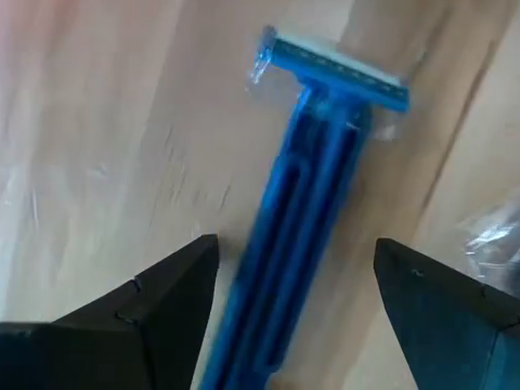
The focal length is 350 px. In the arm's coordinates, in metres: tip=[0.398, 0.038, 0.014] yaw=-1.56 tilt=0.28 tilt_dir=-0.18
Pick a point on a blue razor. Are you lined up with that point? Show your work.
Blue razor: at (347, 86)
Where the gripper would land: (296, 259)
Gap right in the image ≈ 0.012 m
Gap up in the image ≈ 0.050 m
Image right, in the arm's axes = (cos(yaw), sin(yaw)) = (cos(-1.56), sin(-1.56)) = (0.011, -1.000)
Image up, in the arm's axes = (-sin(yaw), cos(yaw)) = (1.000, 0.011)
Move = gap right × image right + gap up × image up = 0.012 × (0.011, -1.000) + 0.050 × (1.000, 0.011) = (0.050, -0.011) m
Target = tip + move = (0.398, 0.038) + (0.050, -0.011) = (0.448, 0.027) m
Distance to move = √(0.050² + (-0.011)²) = 0.051 m
Lined up (within 0.02 m)? 0.051 ≥ 0.02, so no
